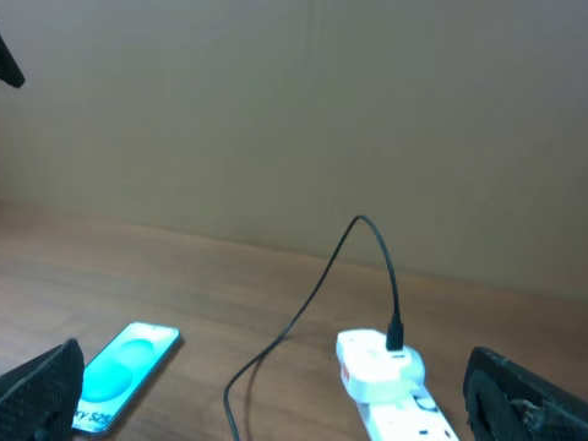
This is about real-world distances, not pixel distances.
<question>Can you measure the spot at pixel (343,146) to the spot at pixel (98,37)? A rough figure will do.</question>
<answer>Approximately 47 cm.</answer>
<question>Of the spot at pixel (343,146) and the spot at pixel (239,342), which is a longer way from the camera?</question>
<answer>Farther: the spot at pixel (343,146)</answer>
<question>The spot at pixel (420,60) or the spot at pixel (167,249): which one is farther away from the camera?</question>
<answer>It's the spot at pixel (167,249).</answer>
